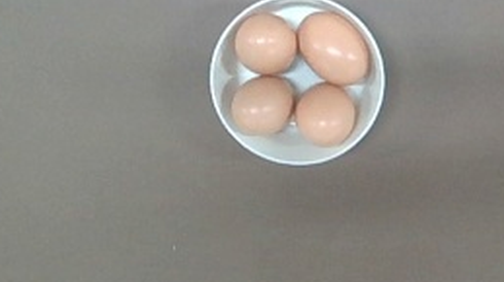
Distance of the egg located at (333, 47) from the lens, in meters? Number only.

0.511

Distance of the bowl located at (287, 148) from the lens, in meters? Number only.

0.529

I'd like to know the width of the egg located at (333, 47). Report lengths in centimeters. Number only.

3.9

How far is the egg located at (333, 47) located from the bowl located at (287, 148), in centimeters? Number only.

8.0

